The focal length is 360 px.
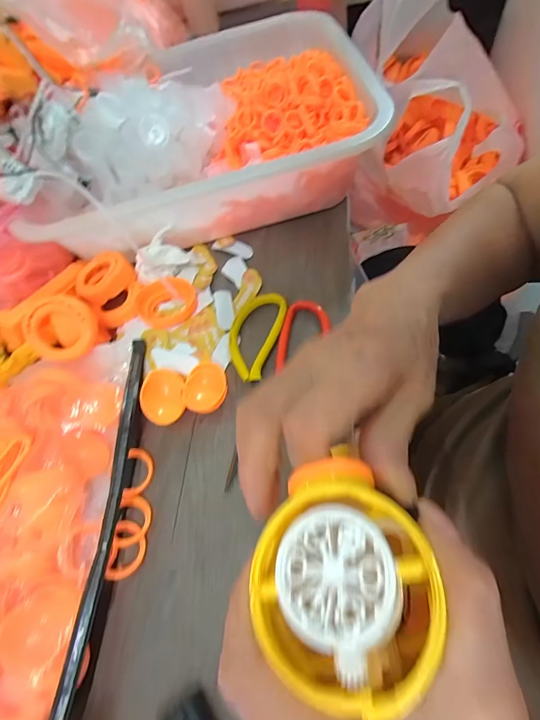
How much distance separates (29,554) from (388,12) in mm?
824

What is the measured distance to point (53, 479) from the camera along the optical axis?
10.34 inches

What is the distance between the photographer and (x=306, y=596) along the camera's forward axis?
103 millimetres

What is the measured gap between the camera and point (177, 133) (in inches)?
15.06

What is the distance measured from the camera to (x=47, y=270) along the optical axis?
370 mm

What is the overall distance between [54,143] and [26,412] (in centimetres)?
27.3

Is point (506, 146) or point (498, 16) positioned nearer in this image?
point (506, 146)

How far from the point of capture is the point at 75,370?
314mm

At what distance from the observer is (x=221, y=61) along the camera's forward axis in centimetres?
44.9

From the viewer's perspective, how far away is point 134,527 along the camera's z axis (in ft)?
0.879

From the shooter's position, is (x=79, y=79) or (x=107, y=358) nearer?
(x=107, y=358)

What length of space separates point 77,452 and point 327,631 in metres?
0.253

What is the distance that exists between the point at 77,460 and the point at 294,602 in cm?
23.9

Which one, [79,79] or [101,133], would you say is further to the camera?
[79,79]

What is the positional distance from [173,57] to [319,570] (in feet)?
1.848

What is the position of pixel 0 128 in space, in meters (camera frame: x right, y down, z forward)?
(-0.277, -0.238, 0.367)

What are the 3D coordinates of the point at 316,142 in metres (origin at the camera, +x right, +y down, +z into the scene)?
(0.046, -0.217, 0.356)

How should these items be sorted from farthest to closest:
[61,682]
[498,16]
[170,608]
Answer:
[498,16]
[170,608]
[61,682]

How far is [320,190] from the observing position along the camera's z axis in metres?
0.362

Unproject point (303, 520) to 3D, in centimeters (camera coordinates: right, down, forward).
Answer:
(1.1, 5.2, 11.6)

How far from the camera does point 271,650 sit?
0.100 m

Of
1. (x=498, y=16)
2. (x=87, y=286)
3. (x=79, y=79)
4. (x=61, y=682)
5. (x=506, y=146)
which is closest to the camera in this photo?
(x=61, y=682)

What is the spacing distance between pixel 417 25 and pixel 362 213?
28.6cm
